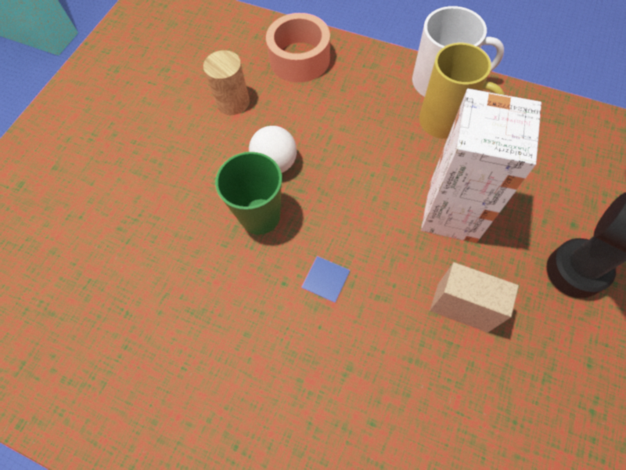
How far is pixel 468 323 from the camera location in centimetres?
54.3

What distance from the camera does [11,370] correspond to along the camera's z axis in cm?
54.6

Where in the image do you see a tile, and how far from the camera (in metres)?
(325, 279), 0.577 metres

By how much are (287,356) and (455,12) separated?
0.53 meters

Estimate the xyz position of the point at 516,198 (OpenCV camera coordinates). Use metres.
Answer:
(0.284, -0.051, 0.618)

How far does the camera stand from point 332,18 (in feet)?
6.64

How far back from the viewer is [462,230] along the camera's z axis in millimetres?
571

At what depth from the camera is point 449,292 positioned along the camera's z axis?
0.48 m

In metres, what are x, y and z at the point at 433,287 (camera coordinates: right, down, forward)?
(0.154, 0.068, 0.569)

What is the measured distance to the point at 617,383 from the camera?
515 mm

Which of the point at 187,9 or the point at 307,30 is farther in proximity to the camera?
the point at 187,9

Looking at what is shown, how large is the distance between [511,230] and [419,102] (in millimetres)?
244

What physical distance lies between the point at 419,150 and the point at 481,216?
17.0 centimetres

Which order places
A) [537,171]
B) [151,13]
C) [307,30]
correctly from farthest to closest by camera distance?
[151,13] > [307,30] > [537,171]

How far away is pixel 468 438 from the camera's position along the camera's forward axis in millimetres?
497

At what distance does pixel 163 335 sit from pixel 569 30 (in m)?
2.16

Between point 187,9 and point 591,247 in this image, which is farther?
point 187,9

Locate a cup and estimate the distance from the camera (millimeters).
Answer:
[251, 189], 605 millimeters

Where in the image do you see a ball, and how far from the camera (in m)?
[275,146], 0.593 m

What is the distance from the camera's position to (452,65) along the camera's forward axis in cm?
62.2

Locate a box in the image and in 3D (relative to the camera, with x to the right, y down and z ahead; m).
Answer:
(481, 164), at (0.168, -0.070, 0.441)
